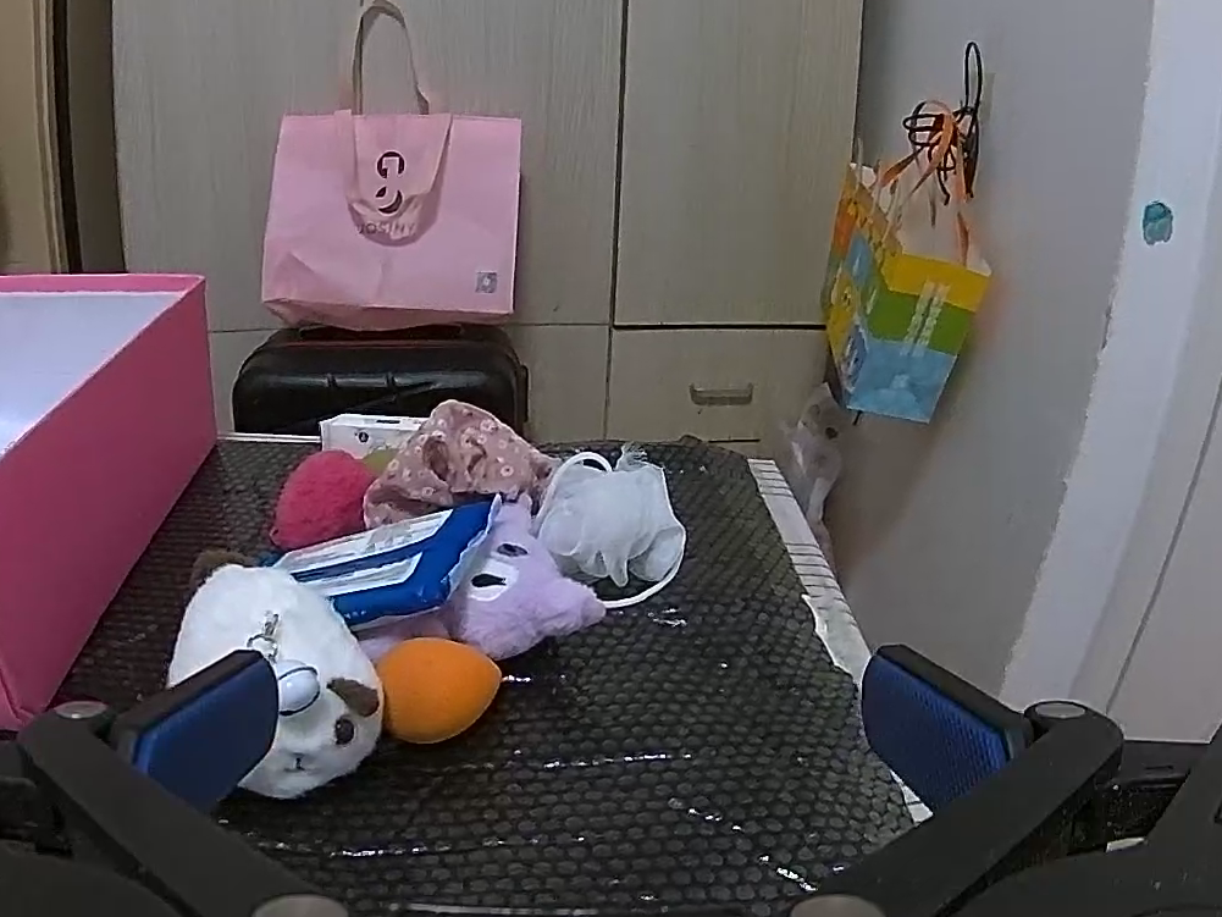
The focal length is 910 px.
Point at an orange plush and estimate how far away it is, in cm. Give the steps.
Position in the image: (433, 683)
Edges: (433, 638), (448, 738)
Span in pixels = √((448 - 433)² + (738 - 638)²) = 101 px
Actual span ≈ 3.8 cm
Depth = focal length · actual span / span in pixels = 910 · 3.8 / 101 = 34.2 cm
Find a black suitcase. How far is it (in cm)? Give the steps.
Position in the image: (311, 374)
Edges: (236, 380), (527, 378)
Span in pixels = √((527 - 236)² + (380 - 378)²) = 291 px
Actual span ≈ 36.6 cm
Depth = focal length · actual span / span in pixels = 910 · 36.6 / 291 = 114.5 cm
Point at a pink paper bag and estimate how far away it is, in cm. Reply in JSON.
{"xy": [393, 214], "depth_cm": 109.0}
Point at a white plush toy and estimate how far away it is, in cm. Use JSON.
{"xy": [244, 606], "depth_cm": 30.5}
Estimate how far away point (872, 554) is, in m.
1.236
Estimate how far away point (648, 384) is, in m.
1.370
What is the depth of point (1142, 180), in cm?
62.4
